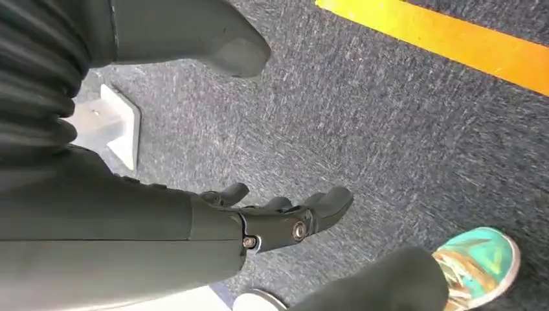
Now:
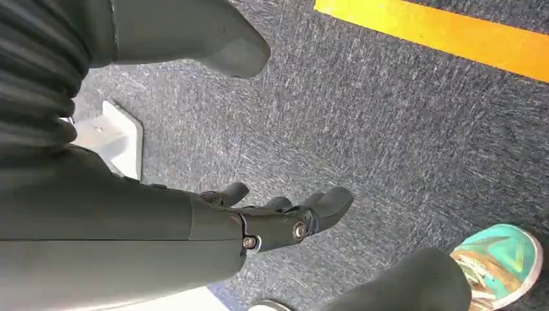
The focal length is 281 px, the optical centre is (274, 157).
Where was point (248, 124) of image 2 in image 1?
[244, 115]
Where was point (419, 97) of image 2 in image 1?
[413, 99]
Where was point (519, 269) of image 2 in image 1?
[497, 271]
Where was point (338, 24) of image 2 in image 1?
[338, 21]
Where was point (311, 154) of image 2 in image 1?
[305, 149]
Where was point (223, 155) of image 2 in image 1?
[219, 145]
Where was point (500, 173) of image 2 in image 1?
[486, 178]
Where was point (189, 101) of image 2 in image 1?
[187, 89]
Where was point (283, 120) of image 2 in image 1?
[279, 113]
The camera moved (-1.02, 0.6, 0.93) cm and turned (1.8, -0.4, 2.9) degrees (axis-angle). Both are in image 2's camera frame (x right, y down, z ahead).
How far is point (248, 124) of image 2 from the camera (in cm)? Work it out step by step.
In image 1: (244, 115)
Lens distortion: small
With the camera's turn undone = (244, 115) rotated by (-1.8, 0.4, -2.9) degrees = (244, 126)
Disparity in x = 244 − 248 = -4 px, too small to triangulate
Depth ≈ 88.3 cm
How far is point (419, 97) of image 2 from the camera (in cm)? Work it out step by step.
In image 1: (413, 99)
Lens distortion: small
With the camera's turn undone = (413, 99) rotated by (-1.8, 0.4, -2.9) degrees = (412, 101)
Disparity in x = 412 − 419 = -7 px, too small to triangulate
Depth ≈ 58.1 cm
